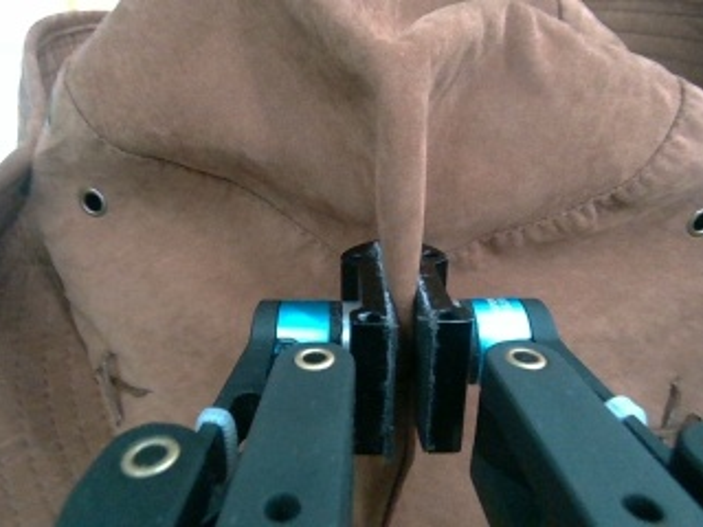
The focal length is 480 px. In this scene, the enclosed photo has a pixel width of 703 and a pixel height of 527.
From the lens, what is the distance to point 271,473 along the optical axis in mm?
51

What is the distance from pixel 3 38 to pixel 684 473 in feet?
1.298

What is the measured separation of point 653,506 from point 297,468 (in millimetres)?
37

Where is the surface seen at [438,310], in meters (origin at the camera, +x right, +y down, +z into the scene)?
(0.015, 0.008, 0.084)

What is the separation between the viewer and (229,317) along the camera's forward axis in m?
0.147

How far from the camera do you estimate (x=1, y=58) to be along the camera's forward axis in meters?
0.288

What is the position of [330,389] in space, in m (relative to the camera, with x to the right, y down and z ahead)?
(-0.003, 0.017, 0.066)

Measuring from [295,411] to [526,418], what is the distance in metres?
0.029

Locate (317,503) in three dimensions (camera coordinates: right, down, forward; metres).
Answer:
(-0.003, 0.024, 0.048)

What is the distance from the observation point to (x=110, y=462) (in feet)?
0.173

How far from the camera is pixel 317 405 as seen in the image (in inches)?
2.45

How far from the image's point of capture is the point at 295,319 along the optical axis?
8.7 centimetres

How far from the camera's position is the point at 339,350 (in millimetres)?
74

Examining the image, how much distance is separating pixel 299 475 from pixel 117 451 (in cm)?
2.2

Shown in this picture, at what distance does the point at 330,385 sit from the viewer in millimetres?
66

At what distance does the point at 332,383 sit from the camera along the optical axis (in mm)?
67
